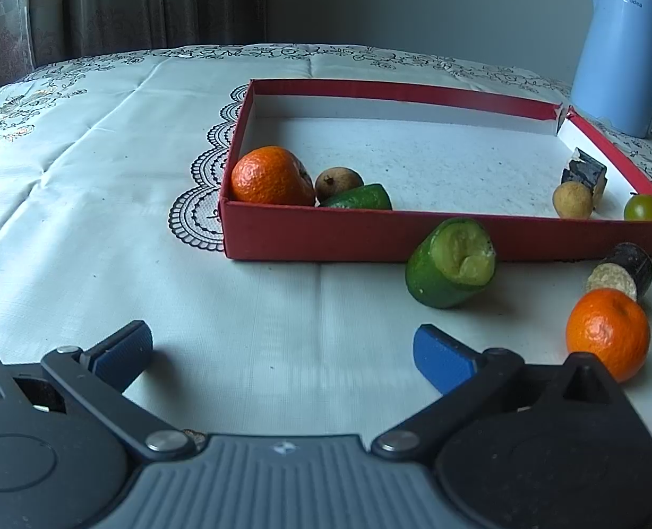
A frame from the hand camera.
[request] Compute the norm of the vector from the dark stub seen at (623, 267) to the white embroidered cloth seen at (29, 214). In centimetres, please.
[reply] 35 centimeters
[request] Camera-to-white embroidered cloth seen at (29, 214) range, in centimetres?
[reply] 20 centimeters
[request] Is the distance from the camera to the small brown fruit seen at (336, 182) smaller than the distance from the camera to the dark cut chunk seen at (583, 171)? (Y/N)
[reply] Y
